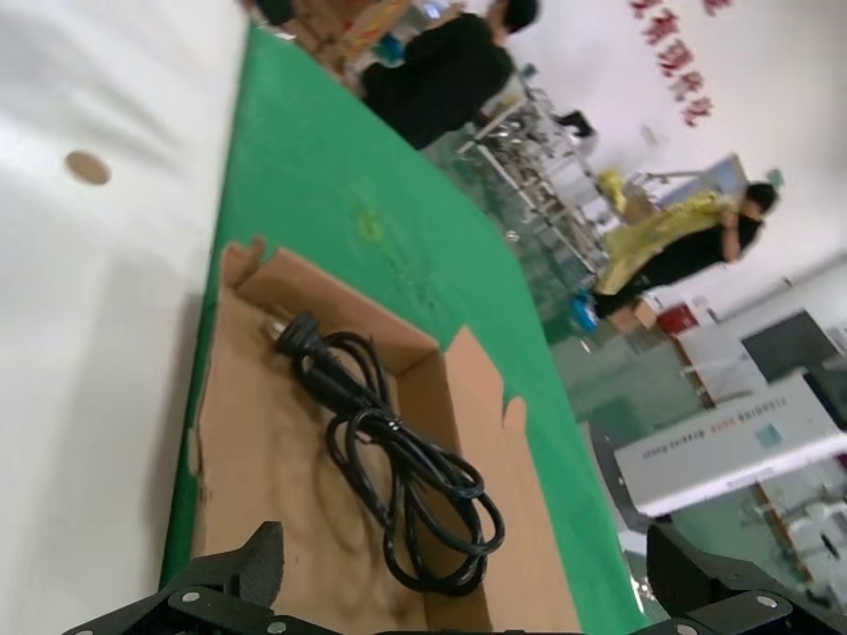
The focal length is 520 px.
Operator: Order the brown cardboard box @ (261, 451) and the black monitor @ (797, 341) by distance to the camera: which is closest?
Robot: brown cardboard box
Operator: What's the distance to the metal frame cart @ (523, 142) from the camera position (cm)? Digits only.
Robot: 513.4
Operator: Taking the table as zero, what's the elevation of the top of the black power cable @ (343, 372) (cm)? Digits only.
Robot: 8.0
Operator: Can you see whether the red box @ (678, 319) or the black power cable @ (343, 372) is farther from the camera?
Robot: red box
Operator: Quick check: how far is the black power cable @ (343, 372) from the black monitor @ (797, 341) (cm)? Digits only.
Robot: 669.4
